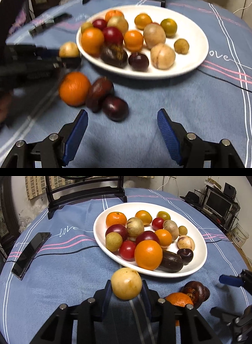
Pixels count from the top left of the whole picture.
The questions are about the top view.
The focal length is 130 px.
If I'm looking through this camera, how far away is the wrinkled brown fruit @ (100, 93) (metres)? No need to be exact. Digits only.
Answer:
0.14
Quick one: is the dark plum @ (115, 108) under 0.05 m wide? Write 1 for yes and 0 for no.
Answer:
1
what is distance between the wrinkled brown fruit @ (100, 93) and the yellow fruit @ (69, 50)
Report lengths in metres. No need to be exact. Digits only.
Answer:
0.10
